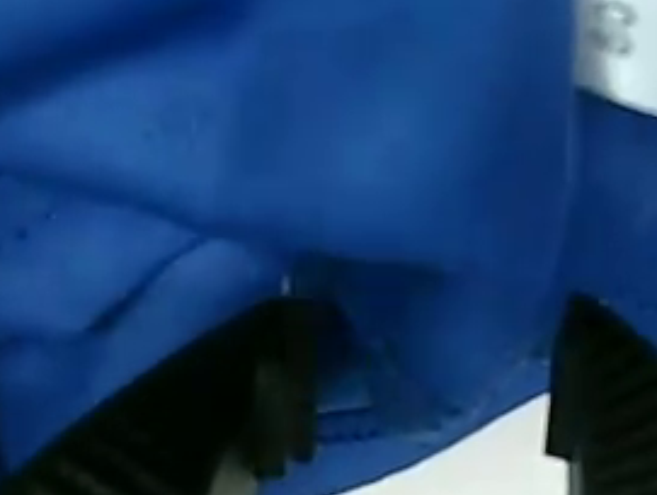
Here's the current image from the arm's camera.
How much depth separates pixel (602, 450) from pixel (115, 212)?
26 millimeters.
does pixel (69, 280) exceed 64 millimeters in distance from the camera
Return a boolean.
True
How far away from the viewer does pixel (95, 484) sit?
100 millimeters.
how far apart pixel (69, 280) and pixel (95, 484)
39 millimeters.
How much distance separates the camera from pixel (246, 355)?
121 millimeters.
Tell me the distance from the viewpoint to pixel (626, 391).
113 millimeters.
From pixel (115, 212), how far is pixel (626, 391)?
61 millimeters.
